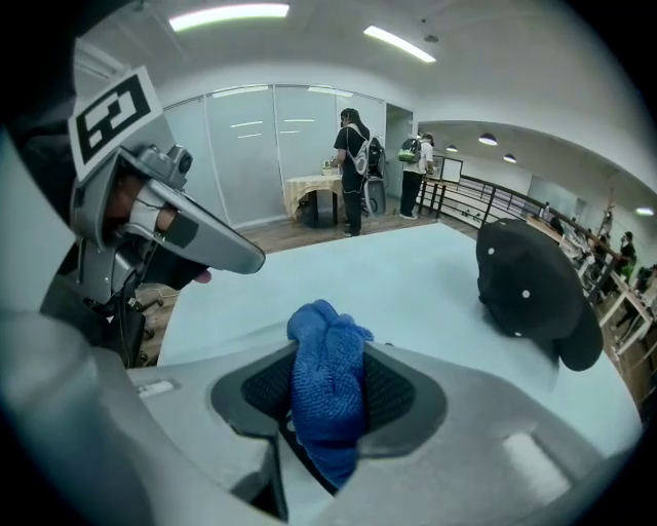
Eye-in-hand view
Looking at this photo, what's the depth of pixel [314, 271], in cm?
Around 28.1 centimetres.
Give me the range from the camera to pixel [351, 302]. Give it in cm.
22.5 centimetres, roughly.
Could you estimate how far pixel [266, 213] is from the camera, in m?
About 2.727 metres from the camera.
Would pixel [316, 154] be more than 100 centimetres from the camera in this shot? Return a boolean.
True
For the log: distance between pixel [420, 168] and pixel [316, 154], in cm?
roughly 182.2 centimetres
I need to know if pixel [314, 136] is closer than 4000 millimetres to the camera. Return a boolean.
True
